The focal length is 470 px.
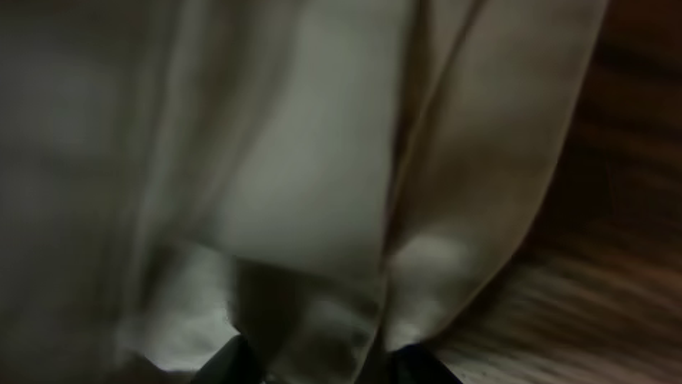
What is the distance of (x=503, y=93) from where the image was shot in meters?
0.062

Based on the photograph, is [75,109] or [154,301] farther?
[154,301]

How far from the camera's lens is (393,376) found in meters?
0.094

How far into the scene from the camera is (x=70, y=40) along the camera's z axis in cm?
7.1

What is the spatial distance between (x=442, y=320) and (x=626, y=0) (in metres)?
0.060

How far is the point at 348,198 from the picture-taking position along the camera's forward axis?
76 millimetres

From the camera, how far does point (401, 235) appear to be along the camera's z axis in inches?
3.10

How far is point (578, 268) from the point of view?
73 mm

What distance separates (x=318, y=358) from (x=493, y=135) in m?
0.058

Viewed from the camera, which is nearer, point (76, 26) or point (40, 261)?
point (76, 26)

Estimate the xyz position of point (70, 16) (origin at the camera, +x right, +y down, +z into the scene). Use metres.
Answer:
(-0.041, -0.027, 0.069)

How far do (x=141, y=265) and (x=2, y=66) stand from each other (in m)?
0.043

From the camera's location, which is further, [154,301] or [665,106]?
[154,301]

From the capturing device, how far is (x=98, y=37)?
0.070 metres

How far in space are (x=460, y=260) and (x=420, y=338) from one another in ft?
0.072

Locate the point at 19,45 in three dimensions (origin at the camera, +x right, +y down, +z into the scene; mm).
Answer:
(-52, -24, 73)

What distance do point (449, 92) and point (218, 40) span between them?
0.109 feet

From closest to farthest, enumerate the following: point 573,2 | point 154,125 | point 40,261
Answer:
point 573,2, point 154,125, point 40,261

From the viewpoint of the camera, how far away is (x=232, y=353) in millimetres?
81

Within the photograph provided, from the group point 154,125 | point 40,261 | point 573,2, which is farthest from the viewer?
point 40,261

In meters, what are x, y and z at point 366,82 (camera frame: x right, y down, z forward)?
(0.003, -0.015, 0.065)

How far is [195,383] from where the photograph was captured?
0.230 ft

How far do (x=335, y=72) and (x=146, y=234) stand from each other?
50 millimetres
